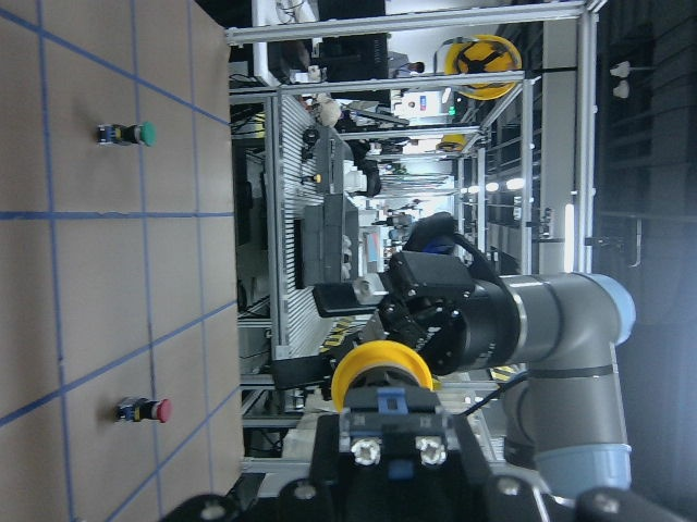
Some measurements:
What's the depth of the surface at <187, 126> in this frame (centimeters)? Measured from the camera, the surface at <187, 126> is 109.2 cm away.
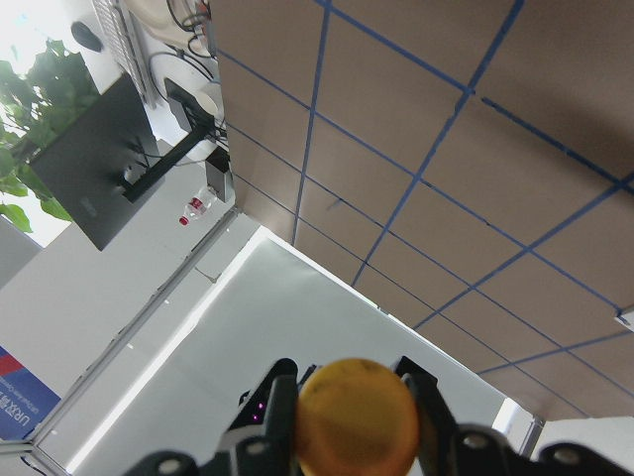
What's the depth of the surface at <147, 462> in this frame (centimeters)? Measured from the camera, the surface at <147, 462> is 10.6 cm away.
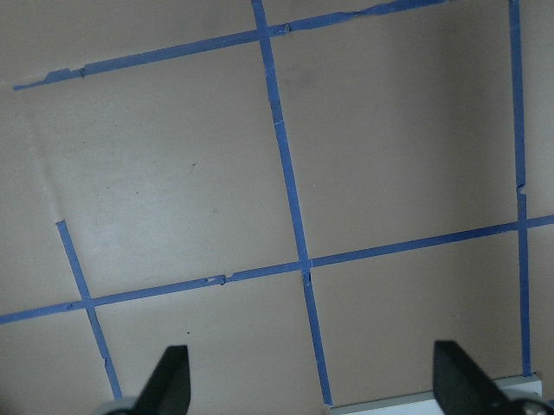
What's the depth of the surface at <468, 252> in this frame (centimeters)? Measured from the camera, the surface at <468, 252> is 44.0 cm away.
